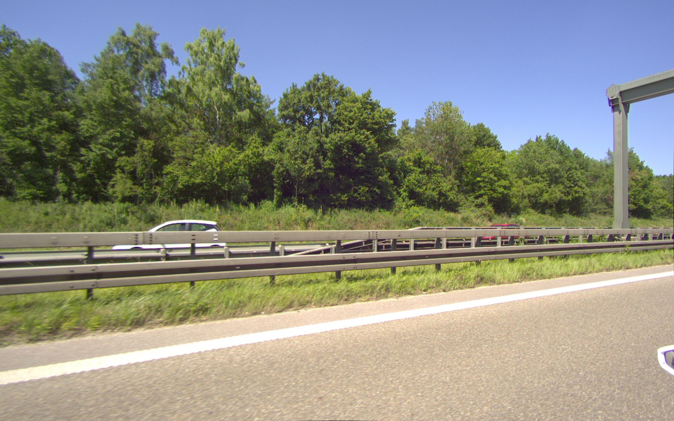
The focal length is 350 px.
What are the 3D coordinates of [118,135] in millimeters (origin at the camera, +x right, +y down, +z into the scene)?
(-17767, -5980, 27735)

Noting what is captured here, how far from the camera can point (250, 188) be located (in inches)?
1323

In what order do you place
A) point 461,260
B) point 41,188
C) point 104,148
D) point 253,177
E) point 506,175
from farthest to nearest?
point 506,175, point 253,177, point 104,148, point 41,188, point 461,260

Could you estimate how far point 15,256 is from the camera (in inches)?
237

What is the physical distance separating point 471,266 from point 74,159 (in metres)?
29.2

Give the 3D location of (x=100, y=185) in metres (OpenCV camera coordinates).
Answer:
(-18.78, -2.05, 27.17)

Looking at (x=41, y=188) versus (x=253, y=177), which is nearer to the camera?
(x=41, y=188)

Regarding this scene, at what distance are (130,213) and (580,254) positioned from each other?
2742cm

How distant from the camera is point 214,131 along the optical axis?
4020cm

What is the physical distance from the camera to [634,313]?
5.41 meters

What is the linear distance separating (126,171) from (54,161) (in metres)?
5.13

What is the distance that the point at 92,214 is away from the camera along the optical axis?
23.9 metres

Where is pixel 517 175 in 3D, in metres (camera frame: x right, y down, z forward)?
(29.85, -6.07, 57.81)

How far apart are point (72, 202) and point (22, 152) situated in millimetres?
8871

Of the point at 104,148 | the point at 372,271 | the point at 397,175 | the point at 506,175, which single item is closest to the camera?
the point at 372,271

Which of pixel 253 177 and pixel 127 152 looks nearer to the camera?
pixel 127 152

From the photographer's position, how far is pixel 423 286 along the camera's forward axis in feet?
22.0

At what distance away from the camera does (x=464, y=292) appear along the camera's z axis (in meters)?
6.60

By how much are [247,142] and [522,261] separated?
3051 centimetres

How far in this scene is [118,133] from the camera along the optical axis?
2761 centimetres

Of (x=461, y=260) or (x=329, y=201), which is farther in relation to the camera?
(x=329, y=201)

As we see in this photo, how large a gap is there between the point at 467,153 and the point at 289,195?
2615 centimetres

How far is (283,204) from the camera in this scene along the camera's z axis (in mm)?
33710
